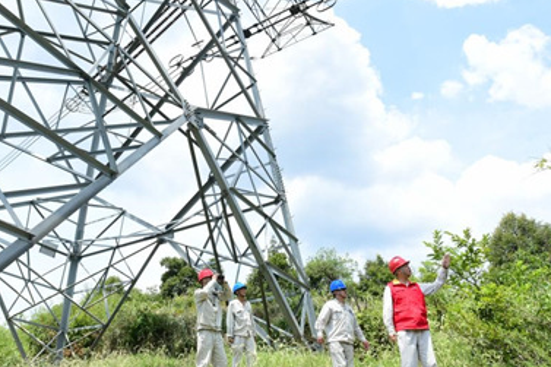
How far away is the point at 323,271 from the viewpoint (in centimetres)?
3176

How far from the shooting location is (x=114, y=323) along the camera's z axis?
12541 mm

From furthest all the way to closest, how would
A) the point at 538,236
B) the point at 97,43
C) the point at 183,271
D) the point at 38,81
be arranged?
the point at 538,236
the point at 183,271
the point at 97,43
the point at 38,81

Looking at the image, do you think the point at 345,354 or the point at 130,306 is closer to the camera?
the point at 345,354

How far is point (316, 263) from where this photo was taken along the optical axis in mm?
32790

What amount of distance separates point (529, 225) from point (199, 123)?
3549 cm

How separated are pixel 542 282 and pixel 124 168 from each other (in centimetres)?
497

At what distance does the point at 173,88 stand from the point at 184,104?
1.20 ft

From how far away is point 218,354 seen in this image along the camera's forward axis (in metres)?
6.03

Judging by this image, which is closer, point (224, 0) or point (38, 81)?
point (38, 81)

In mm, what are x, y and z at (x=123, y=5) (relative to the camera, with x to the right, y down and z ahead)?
(-2090, -2444, 6147)

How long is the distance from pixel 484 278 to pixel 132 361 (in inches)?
240

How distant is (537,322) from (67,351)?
9738 mm

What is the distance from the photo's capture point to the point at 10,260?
14.0 ft

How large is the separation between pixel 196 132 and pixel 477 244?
4.17 metres

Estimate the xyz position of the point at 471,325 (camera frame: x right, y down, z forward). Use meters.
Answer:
(2.15, 1.57, 5.55)

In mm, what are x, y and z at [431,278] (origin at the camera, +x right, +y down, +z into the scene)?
(2076, 1280, 6658)

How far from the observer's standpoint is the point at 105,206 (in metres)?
9.23

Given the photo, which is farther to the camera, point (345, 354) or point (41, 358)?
point (41, 358)

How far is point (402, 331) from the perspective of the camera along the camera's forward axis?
5.48 meters

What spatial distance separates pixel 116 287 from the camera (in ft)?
32.1

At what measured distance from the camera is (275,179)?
373 inches

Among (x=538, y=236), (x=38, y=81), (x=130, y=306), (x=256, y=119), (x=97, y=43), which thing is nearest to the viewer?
(x=38, y=81)
